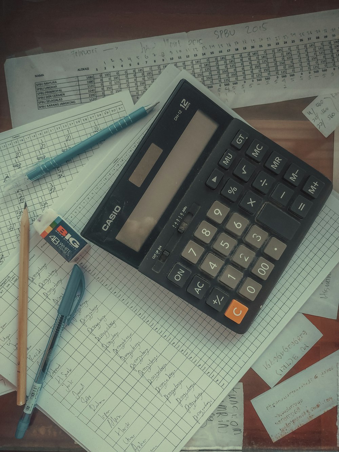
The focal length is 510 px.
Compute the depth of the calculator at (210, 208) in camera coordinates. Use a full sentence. The calculator at (210, 208) sits 396 mm from the camera.
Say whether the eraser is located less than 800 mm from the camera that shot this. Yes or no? Yes
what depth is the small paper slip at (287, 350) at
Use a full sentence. The camera is separated from the small paper slip at (287, 350) by 432 mm.
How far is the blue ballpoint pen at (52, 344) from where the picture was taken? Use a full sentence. The range from the camera to the blue ballpoint pen at (52, 344) is 425 mm.
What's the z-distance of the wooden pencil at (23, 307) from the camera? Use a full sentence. The distance from the camera to the wooden pencil at (23, 307) is 428 mm.
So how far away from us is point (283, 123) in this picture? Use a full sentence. The estimated depth of point (283, 123) from the camera is 436 mm.
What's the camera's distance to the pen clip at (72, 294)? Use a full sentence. The depth at the pen clip at (72, 294) is 421 mm.
